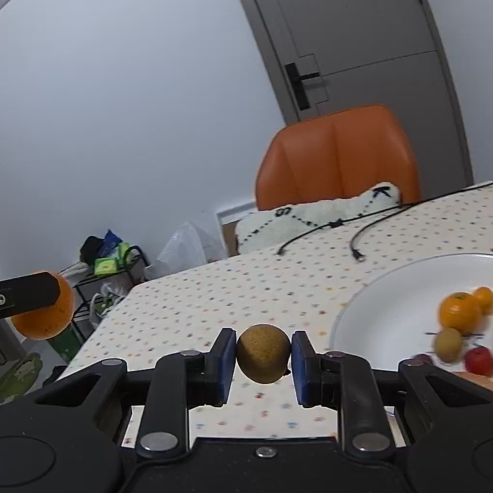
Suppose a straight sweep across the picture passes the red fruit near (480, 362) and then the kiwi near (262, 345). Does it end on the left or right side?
Left
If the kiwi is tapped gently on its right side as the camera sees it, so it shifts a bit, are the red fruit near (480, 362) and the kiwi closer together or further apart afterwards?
Further apart
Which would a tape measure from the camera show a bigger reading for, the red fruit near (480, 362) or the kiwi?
The red fruit
